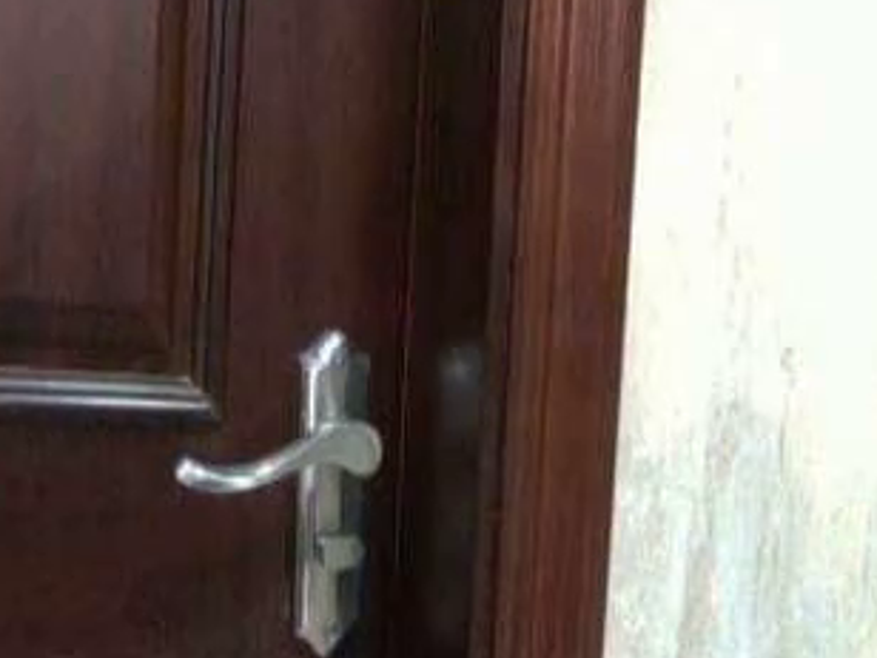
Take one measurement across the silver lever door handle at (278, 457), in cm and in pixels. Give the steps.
Real size ≈ 11.7 cm
Endpoints: (175, 470), (381, 445)
Size in the image = √((381 - 175)² + (470 - 445)²) = 208 px
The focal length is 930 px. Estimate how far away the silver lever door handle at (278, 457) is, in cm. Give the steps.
Distance = focal length × real size / size in the image = 930 × 11.7 / 208 = 52.3 cm
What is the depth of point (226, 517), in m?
0.542
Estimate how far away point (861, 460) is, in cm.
62.1
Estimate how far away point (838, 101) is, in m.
0.598
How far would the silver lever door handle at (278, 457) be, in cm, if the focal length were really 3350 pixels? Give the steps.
Distance = focal length × real size / size in the image = 3350 × 11.7 / 208 = 188.4 cm
